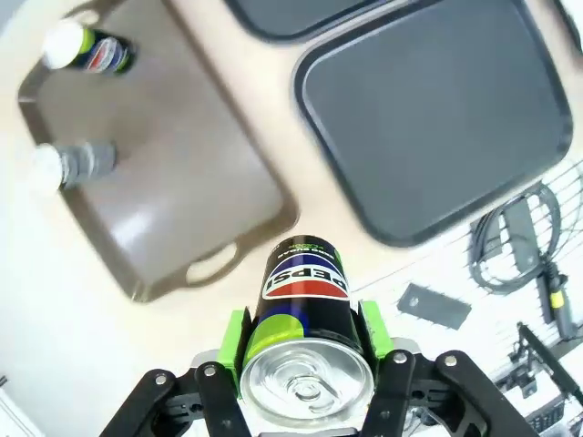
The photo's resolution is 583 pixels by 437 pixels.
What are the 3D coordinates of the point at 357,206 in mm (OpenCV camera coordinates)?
(71, -34, 387)

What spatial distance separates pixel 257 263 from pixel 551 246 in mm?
595

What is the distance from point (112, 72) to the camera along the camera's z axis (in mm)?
314

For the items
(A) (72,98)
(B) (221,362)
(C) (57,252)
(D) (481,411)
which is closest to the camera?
(D) (481,411)

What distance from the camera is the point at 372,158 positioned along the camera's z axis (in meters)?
0.368

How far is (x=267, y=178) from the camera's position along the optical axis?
38.2cm

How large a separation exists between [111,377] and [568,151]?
34.19 inches

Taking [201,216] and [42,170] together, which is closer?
[42,170]

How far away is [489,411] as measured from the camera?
69 mm

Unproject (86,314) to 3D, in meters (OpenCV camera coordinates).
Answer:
(-0.367, 0.138, 0.480)

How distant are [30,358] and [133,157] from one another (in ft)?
1.961

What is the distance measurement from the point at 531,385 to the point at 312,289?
0.809 m

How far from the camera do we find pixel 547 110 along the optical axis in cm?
32.8

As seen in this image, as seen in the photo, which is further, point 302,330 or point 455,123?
point 455,123

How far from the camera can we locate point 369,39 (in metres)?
0.319

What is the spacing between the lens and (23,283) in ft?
1.545

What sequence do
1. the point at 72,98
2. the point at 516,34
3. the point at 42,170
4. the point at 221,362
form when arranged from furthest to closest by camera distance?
the point at 72,98 > the point at 516,34 > the point at 42,170 > the point at 221,362

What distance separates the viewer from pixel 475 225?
0.534 metres

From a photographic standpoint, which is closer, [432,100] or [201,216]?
[432,100]

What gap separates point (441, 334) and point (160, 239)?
22.22 inches

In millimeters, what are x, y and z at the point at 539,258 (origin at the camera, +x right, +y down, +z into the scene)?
(497, 48, 548)

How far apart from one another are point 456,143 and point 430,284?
313 millimetres

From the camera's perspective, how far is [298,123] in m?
0.359
